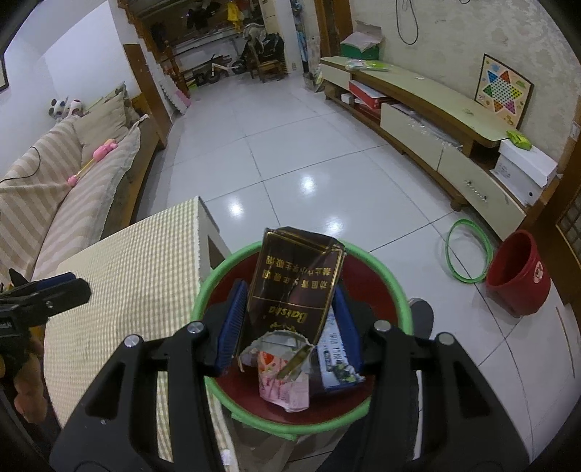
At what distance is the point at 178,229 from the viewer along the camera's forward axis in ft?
1.228

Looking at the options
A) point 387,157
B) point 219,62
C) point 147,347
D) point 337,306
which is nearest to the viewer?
point 147,347

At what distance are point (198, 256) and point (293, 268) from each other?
0.257 metres

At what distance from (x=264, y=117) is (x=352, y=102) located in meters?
0.720

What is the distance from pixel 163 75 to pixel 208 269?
9.849ft

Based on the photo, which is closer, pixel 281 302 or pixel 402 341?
pixel 402 341

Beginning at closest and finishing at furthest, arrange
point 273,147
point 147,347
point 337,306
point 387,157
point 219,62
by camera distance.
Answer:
point 147,347 < point 337,306 < point 387,157 < point 273,147 < point 219,62

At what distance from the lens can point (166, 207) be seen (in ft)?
3.782

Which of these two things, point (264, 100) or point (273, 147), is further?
point (264, 100)

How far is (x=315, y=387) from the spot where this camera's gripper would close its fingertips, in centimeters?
16.8

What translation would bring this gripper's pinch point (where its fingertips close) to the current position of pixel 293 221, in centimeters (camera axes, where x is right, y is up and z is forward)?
(1.3, 6.4, 80.2)

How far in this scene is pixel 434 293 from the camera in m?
0.625

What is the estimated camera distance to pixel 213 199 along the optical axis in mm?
1107

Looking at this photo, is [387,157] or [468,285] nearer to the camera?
[468,285]

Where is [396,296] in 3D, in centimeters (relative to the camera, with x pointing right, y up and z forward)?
(11.3, -7.3, 20.9)

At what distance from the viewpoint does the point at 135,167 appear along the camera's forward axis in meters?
1.112

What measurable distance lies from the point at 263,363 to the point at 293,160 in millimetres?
1113

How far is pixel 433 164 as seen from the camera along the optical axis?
865 mm

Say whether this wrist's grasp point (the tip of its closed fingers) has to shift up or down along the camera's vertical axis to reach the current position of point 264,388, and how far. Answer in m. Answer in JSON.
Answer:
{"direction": "down", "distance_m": 0.163}

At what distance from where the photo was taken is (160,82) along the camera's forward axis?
6.195 feet

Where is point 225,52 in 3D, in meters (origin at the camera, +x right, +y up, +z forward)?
(-1.248, 3.408, 3.220)

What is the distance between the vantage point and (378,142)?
1.209 metres

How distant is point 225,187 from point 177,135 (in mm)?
1234

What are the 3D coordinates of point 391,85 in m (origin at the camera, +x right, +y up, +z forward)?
(0.516, 0.719, 0.878)

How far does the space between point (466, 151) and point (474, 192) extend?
16.9 centimetres

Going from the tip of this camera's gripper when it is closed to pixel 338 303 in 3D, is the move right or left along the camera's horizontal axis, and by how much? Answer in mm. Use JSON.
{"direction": "right", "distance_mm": 22}

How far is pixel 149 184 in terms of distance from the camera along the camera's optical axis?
4.476 feet
